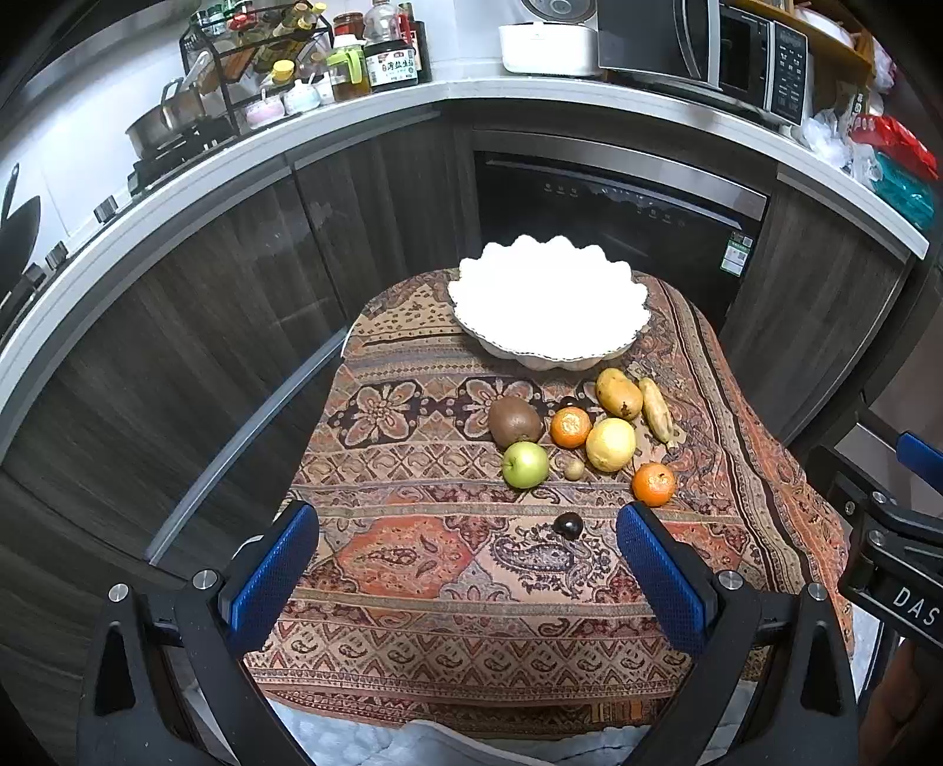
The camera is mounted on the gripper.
The real width of the green apple near (526, 463) is roughly 0.049 meters.
Between the small banana near (656, 408) and the dark plum near (569, 525), the lens is nearest to the dark plum.
The real-world distance between the mango near (617, 393) and the kiwi near (515, 420) is approximately 0.130 meters.
The distance separating the white scalloped bowl near (550, 306) and the patterned cloth near (412, 565) is roughly 0.418 meters.
